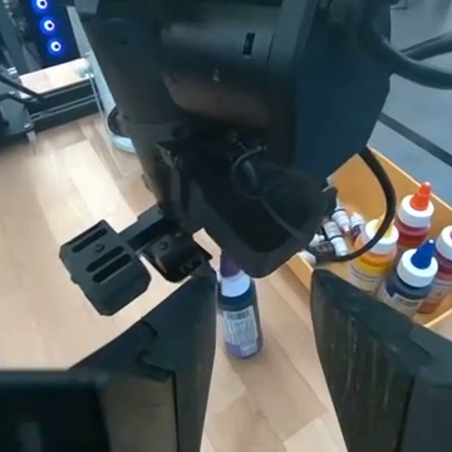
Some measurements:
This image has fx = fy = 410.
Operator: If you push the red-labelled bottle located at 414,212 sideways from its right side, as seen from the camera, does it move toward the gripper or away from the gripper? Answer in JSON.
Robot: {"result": "toward the gripper"}
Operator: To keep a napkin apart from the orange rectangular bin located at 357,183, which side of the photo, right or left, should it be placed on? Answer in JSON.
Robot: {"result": "left"}
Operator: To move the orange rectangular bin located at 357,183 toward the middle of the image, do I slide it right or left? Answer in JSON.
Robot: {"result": "left"}
